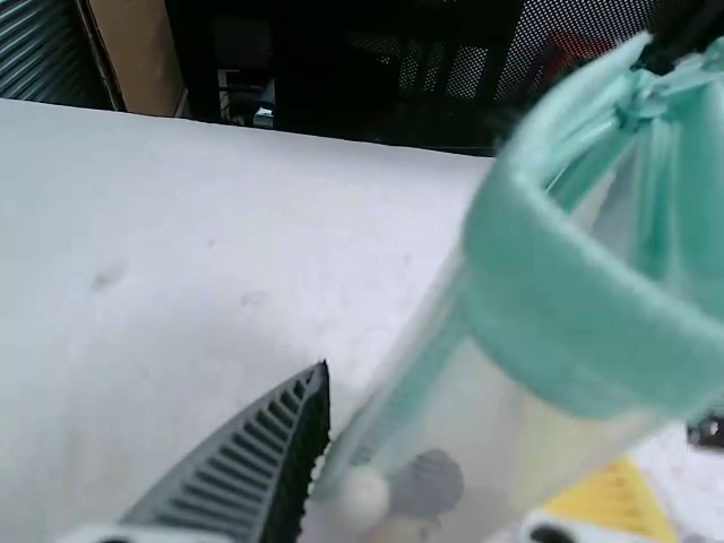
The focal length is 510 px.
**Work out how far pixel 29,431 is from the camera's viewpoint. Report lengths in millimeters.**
It's 241 mm away.

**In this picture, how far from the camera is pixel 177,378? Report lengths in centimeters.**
27.2 cm or so.

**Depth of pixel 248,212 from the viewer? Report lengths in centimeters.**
Approximately 38.2 cm.

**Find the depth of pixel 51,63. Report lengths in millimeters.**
Depth: 798 mm.

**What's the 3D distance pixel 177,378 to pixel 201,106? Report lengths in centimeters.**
approx 130.9 cm

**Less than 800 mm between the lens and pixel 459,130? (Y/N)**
Y.

